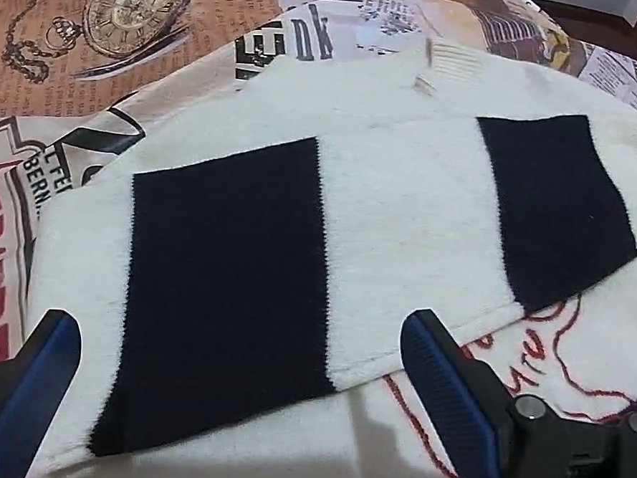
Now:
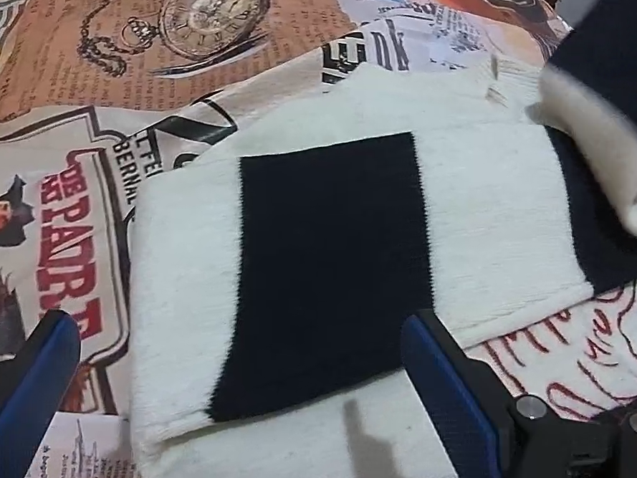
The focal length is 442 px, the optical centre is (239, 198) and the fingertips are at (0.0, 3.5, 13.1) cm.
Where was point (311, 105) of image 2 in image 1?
[219, 108]
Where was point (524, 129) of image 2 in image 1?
[453, 125]
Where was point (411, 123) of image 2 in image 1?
[322, 125]
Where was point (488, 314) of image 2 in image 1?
[391, 345]
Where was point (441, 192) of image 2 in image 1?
[346, 206]
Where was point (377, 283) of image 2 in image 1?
[267, 312]
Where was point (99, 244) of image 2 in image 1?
[9, 268]
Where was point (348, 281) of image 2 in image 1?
[236, 310]
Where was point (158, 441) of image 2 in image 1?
[46, 473]
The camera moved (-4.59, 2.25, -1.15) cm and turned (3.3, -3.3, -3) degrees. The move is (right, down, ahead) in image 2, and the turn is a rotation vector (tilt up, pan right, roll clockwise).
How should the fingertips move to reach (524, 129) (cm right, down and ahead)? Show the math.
Same point in image 1: (453, 125)
Lens distortion: too large to triangulate
Depth ≈ 24.3 cm
Right of the camera ≈ 18.7 cm
Down from the camera ≈ -4.5 cm
From the fingertips = (right, down, depth) - fingertips = (18.7, -4.5, 24.3) - (0.0, 3.5, 13.1) = (18.7, -8.0, 11.2) cm
Would the fingertips close on that exact spot? no
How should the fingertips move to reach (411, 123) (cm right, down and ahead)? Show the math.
Same point in image 1: (322, 125)
Lens distortion: too large to triangulate
Depth ≈ 28.5 cm
Right of the camera ≈ 11.9 cm
Down from the camera ≈ -5.1 cm
From the fingertips = (right, down, depth) - fingertips = (11.9, -5.1, 28.5) - (0.0, 3.5, 13.1) = (11.9, -8.6, 15.4) cm
Would the fingertips close on that exact spot? no
